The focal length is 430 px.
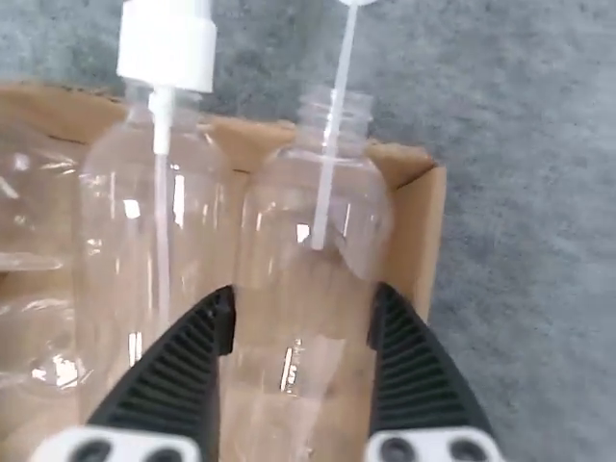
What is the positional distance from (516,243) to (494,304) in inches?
1.00

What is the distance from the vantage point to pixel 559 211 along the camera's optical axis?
171 mm

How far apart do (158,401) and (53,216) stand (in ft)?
0.423

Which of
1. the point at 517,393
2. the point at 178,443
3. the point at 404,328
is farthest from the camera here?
the point at 517,393

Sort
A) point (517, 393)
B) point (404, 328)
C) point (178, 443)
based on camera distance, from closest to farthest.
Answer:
1. point (178, 443)
2. point (404, 328)
3. point (517, 393)

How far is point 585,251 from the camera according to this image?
169 millimetres

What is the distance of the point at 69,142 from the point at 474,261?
17.0 centimetres

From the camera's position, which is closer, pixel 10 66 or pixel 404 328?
pixel 404 328

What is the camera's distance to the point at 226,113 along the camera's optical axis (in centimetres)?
18.3

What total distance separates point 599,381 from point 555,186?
0.251ft

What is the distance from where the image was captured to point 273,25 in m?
0.183

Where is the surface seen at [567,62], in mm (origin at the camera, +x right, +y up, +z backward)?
(101, 69, -176)

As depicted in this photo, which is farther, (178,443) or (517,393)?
(517,393)

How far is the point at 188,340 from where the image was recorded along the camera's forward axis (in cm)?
10.6

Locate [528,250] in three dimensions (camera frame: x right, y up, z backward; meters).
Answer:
(0.083, -0.007, -0.170)

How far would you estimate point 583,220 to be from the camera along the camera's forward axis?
0.170m

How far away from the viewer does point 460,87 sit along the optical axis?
0.177 metres

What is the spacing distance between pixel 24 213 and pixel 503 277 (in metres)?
0.194

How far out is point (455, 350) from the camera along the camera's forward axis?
16.7 centimetres

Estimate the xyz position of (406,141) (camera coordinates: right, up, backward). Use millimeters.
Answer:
(37, 37, -176)

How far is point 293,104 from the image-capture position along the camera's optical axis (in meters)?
0.182

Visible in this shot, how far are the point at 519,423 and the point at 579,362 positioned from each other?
0.108 ft

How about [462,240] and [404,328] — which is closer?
[404,328]
